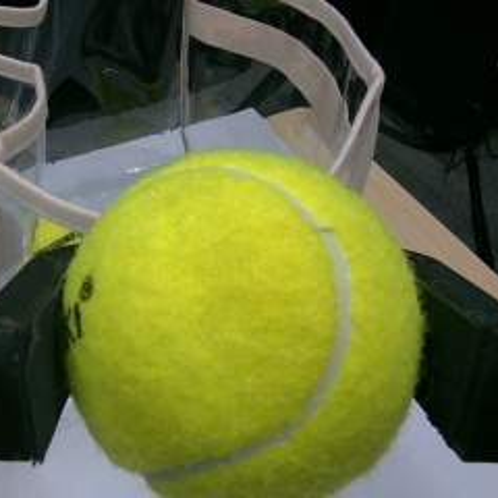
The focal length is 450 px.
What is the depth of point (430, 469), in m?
0.30
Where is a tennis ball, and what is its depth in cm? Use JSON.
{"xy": [239, 299], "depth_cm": 6.2}
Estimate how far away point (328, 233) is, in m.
0.07
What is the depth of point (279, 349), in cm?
6.1
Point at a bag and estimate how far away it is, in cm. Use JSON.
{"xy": [81, 88], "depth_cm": 38.7}
